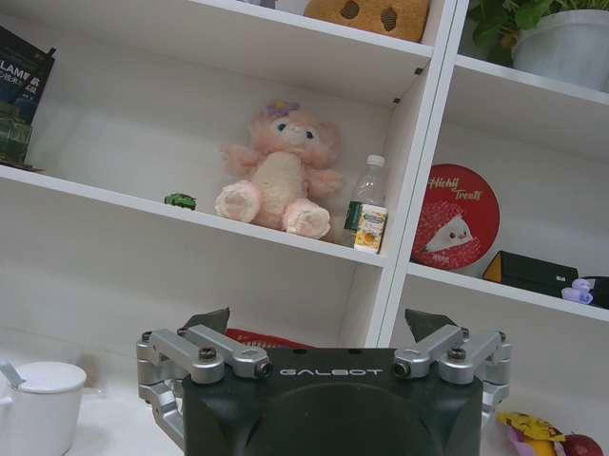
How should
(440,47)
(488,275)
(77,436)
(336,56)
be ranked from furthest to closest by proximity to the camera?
(488,275) > (336,56) > (440,47) > (77,436)

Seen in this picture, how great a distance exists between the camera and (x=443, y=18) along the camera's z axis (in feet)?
1.971

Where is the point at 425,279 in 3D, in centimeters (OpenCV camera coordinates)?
(28.2, 11.0, 83.5)

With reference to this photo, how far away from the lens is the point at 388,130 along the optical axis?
2.691ft

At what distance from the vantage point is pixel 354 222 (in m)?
0.683

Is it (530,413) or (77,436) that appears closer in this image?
(77,436)

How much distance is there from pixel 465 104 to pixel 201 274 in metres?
0.649

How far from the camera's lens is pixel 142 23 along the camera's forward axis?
2.307 ft

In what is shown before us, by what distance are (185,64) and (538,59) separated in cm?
70.6

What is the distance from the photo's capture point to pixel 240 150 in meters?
0.727

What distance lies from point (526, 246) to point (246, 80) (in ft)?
2.411

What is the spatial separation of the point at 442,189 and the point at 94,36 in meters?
0.821

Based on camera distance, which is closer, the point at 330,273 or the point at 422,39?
the point at 422,39

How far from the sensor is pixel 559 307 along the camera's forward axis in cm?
59.8

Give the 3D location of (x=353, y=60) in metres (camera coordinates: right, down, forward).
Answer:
(0.095, -0.304, 0.659)

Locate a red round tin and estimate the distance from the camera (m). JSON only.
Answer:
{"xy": [455, 218], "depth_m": 0.758}

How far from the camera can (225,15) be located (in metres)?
0.611

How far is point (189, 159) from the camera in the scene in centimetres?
82.6
